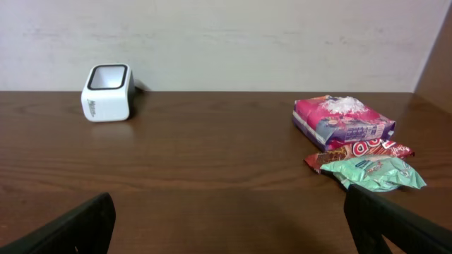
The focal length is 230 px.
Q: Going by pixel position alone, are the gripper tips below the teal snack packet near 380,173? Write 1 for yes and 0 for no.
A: 1.
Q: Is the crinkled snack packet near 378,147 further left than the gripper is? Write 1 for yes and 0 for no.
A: 0
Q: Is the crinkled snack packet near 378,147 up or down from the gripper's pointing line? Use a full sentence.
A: To aim directly at the crinkled snack packet near 378,147, the end effector must shift, in its own frame, down.
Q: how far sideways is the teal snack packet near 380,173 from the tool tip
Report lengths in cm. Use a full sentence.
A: The side-to-side move that centers the gripper on the teal snack packet near 380,173 is 21.1 centimetres right.
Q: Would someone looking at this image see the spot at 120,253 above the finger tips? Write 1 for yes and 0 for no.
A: 0.
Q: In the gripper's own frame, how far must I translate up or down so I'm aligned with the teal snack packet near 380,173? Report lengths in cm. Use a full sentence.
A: The up/down move of the end effector in its own frame that lines it up with the teal snack packet near 380,173 is 11.5 centimetres down.
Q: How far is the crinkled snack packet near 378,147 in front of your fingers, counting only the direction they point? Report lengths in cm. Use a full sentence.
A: The forward offset of the crinkled snack packet near 378,147 from the gripper's fingertips along the tool axis is 25.3 centimetres.
